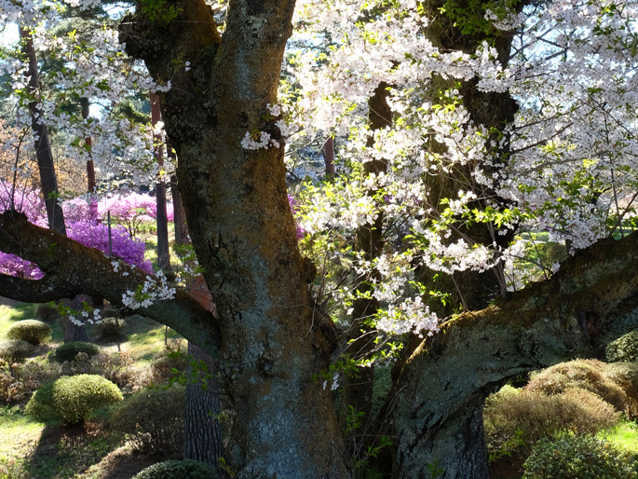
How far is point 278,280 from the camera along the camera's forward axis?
4.39m

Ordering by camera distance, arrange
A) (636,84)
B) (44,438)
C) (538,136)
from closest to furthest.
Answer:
(636,84), (538,136), (44,438)

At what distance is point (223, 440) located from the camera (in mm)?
9449

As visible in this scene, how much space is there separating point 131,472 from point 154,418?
0.96 metres

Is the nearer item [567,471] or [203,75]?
[203,75]

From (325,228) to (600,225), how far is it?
102 inches

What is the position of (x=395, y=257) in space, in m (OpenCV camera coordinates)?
(0.75, 0.18, 5.33)

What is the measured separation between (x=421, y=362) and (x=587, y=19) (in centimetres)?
323

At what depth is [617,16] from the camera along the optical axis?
3832 millimetres

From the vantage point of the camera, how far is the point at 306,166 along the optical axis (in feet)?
62.0

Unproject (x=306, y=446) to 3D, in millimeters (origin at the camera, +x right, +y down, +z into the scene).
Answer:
(-98, 1681, 4402)

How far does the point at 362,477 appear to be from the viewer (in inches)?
249

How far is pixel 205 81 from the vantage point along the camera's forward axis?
4.38 metres

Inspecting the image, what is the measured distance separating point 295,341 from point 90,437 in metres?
8.98

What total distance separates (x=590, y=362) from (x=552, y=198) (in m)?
7.85

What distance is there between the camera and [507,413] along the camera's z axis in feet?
28.7

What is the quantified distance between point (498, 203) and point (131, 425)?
7.49 metres

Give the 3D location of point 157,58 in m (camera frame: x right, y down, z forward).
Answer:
(-1.35, -1.52, 4.55)

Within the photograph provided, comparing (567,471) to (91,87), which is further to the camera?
(567,471)

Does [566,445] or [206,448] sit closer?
[566,445]

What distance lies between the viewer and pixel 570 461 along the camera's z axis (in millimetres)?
6684

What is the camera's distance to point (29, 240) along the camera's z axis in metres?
4.32

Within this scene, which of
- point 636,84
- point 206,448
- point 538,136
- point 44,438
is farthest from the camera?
point 44,438
